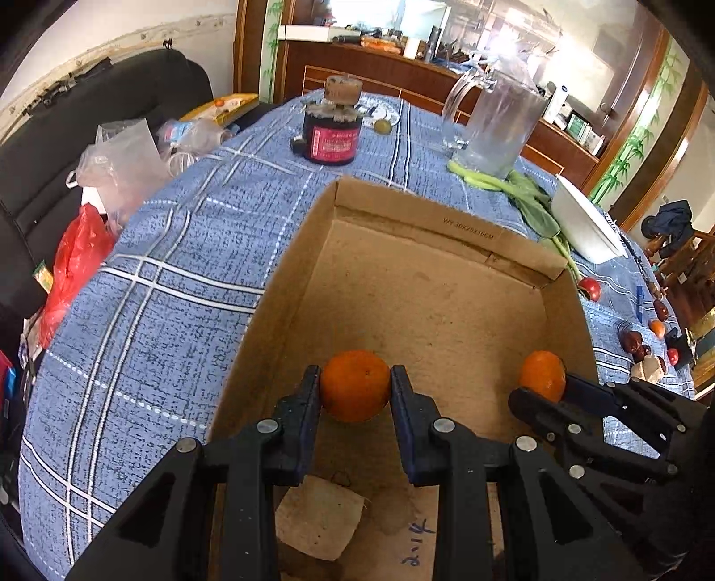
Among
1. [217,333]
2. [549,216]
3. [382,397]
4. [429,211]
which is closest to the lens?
[382,397]

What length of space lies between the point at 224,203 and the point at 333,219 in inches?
3.36

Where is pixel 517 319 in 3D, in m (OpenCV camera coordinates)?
(0.123, 0.014, 0.184)

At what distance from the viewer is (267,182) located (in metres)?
0.206

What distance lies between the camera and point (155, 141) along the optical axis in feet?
1.827

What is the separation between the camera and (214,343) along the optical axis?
5.36 inches

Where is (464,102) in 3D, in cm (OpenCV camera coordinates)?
(32.6, -59.7, 61.7)

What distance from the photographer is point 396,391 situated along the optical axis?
0.100 m

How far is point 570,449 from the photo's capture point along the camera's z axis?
77 millimetres

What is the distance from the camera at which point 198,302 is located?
0.145 metres

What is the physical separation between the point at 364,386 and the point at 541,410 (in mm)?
96

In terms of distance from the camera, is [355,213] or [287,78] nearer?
[355,213]

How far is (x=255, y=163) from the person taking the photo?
0.217 metres

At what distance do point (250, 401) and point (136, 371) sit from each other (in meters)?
0.075

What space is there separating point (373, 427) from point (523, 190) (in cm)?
33.7

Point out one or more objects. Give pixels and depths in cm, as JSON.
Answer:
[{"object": "cardboard box", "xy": [429, 286], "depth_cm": 18.2}, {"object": "orange", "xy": [355, 385], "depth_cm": 10.4}]

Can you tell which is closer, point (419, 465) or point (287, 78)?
point (419, 465)

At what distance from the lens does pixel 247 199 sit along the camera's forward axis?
0.190 meters
